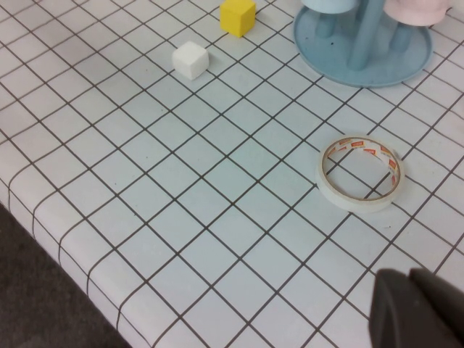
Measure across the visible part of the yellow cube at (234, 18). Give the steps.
Actual size ≈ 4.7 cm
Edge pixels: (220, 18), (254, 18)
Size in the image = 254 - 220 = 34 px
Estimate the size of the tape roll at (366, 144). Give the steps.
Actual size ≈ 8.9 cm
Edge pixels: (321, 155), (397, 193)
Size in the image = sqrt((397 - 321)^2 + (193 - 155)^2) = 85 px
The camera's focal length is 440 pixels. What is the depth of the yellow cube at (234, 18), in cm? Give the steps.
Distance from the camera = focal length * actual size / size in the image = 440 * 4.7 / 34 = 60.8 cm
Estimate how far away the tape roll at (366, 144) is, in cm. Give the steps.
Distance from the camera = focal length * actual size / size in the image = 440 * 8.9 / 85 = 46.1 cm
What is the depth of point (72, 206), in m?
0.47
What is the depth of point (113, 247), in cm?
44.5
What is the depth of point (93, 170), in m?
0.49
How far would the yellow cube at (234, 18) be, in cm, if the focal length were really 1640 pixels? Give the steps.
Distance from the camera = focal length * actual size / size in the image = 1640 * 4.7 / 34 = 226.7 cm
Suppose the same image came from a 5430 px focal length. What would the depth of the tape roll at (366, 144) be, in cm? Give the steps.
Distance from the camera = focal length * actual size / size in the image = 5430 * 8.9 / 85 = 568.6 cm
